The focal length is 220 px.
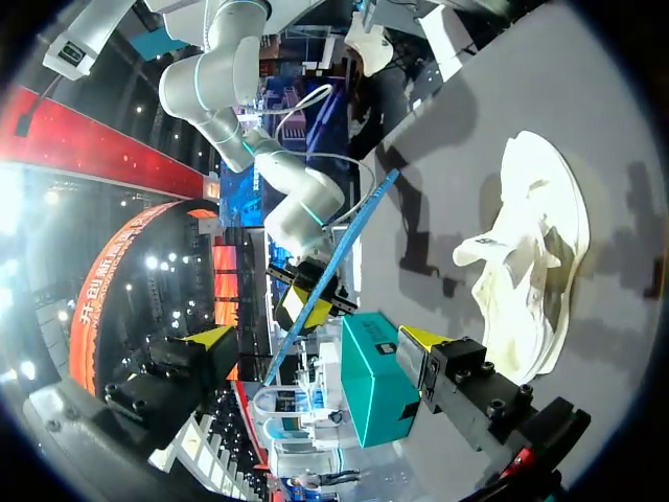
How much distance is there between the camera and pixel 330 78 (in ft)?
7.834

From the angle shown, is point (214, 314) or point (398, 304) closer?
point (398, 304)

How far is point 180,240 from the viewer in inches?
201.97

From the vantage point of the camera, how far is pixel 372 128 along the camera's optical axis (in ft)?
9.018

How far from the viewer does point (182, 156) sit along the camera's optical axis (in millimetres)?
4816

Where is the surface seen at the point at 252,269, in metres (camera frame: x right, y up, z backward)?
(-2.207, -0.557, -6.246)

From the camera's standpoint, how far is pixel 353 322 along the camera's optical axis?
69.8 centimetres

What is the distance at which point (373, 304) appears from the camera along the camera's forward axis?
0.847 metres

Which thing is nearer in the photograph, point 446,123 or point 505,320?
point 505,320

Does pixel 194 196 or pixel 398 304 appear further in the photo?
pixel 194 196

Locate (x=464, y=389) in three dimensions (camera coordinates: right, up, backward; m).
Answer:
(0.042, -0.043, -0.048)

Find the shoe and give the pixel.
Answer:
(533, 263)

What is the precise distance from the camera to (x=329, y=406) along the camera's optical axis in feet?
14.531

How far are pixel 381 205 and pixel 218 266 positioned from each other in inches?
249.28

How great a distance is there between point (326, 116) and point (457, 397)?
2.789 meters

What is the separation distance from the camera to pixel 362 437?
471mm

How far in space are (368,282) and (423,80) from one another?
6.098ft

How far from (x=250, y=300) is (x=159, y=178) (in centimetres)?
421.9
